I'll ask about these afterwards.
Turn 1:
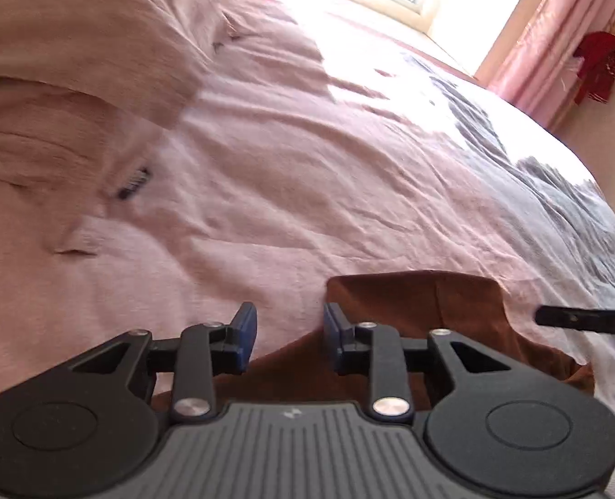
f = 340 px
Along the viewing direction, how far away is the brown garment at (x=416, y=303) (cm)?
Roughly 23 centimetres.
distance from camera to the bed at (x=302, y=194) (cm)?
28 centimetres, roughly.
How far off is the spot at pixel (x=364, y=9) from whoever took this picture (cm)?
I'd say 154 centimetres.
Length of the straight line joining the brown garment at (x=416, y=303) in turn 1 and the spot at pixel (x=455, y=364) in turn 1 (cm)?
That's roughly 16 centimetres.
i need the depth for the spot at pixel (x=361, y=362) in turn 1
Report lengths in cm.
That's 10 centimetres.
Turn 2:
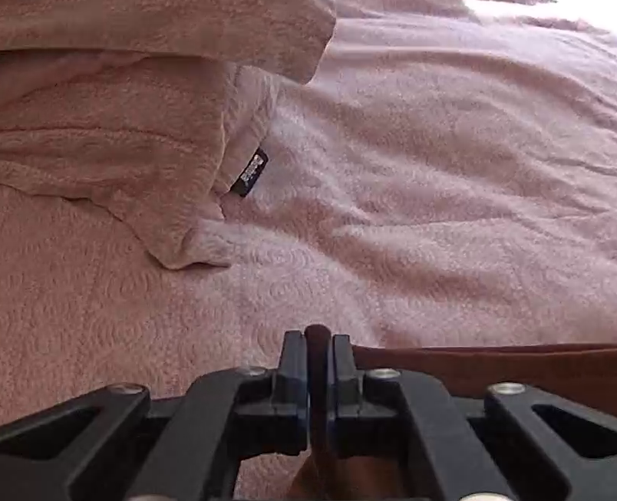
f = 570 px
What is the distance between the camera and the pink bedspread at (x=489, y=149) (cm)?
The camera is 33 centimetres from the pink bedspread at (x=489, y=149).
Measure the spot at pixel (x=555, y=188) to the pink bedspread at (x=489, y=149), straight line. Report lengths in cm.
They're about 5 centimetres apart.
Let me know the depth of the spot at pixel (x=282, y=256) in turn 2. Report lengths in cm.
Estimated at 27 centimetres.
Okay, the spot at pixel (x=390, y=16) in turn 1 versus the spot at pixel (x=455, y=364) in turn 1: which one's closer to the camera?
I'd say the spot at pixel (x=455, y=364) in turn 1.
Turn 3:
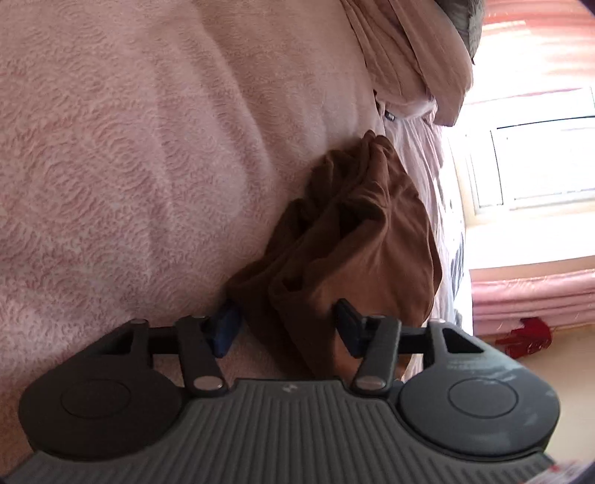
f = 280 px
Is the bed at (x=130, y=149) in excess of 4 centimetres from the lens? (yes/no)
Yes.
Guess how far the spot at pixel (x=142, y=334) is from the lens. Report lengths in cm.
8 centimetres.
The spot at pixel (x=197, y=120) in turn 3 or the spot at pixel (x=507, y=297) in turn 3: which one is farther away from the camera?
The spot at pixel (x=507, y=297) in turn 3, I'd say.
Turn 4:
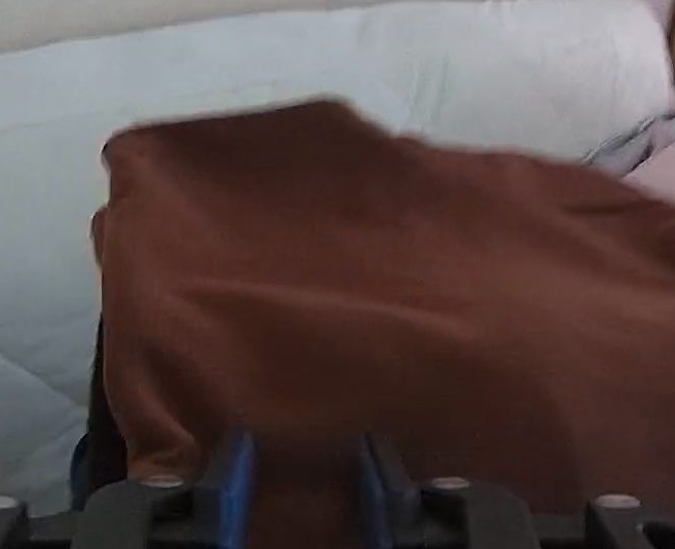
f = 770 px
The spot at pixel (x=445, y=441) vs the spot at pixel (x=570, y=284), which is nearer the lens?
Going with the spot at pixel (x=445, y=441).
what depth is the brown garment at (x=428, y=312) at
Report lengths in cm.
Somewhere near 22 centimetres.
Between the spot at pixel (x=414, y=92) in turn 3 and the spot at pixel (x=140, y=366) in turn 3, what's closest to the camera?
The spot at pixel (x=140, y=366) in turn 3 is in front.
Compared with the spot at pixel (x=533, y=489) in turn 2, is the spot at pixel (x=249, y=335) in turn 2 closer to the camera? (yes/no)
No.
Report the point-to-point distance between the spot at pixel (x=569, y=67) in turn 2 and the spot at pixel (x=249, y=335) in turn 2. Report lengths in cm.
Best guess: 34 centimetres.
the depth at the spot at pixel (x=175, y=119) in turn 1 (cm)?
I'd estimate 18 centimetres.
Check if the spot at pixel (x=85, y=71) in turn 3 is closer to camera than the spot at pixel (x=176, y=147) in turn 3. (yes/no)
Yes.
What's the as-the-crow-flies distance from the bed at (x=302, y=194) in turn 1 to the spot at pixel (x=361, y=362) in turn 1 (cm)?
About 21 centimetres apart.
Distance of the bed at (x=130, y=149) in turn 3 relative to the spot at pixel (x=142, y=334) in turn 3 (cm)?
I get 7 centimetres.
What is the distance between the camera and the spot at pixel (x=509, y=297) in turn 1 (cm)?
The spot at pixel (x=509, y=297) in turn 1 sits about 31 centimetres away.
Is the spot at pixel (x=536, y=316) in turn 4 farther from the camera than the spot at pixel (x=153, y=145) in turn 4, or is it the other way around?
The spot at pixel (x=153, y=145) in turn 4, it's more distant.
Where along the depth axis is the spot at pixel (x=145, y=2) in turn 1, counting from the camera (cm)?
Its depth is about 14 centimetres.
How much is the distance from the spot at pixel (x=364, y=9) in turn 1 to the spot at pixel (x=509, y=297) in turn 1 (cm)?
~186 centimetres
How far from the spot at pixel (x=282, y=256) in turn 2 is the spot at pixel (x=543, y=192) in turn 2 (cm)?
About 16 centimetres, straight-line.
